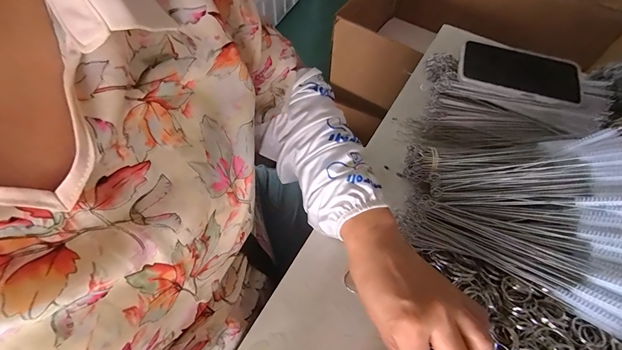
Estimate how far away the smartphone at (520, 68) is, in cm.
43.2
